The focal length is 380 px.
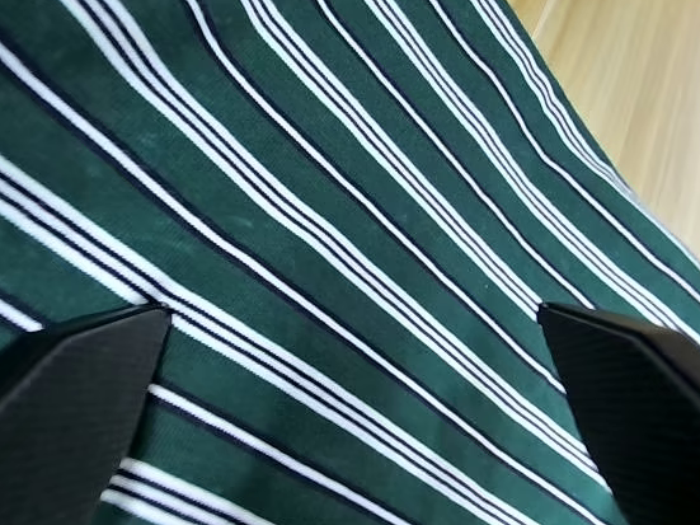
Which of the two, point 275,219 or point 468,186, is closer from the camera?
point 275,219

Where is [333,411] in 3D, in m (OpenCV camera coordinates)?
(-0.005, 0.044, 0.112)

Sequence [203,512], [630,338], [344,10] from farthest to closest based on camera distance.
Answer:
1. [344,10]
2. [203,512]
3. [630,338]

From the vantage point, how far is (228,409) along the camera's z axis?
100 mm

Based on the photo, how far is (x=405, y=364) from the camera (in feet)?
0.407

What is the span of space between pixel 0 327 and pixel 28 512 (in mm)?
49

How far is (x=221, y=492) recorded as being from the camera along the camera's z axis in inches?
3.79

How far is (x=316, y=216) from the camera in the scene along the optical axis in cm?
12.0

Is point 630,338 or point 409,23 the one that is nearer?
point 630,338

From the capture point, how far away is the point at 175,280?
101 millimetres

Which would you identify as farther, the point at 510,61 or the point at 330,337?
the point at 510,61

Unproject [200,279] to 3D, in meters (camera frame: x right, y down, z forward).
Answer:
(-0.040, 0.004, 0.103)

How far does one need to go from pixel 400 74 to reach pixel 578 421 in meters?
0.122

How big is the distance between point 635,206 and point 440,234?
0.398 ft

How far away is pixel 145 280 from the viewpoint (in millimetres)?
98

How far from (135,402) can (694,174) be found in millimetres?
289

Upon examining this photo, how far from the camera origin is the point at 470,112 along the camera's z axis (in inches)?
6.09

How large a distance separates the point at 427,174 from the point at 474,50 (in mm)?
61

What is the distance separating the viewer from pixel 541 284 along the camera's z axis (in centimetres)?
15.8

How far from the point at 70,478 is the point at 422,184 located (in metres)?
0.123

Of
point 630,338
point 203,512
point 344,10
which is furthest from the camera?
point 344,10

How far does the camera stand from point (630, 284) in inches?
7.12

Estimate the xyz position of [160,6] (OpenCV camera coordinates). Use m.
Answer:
(-0.050, -0.068, 0.107)
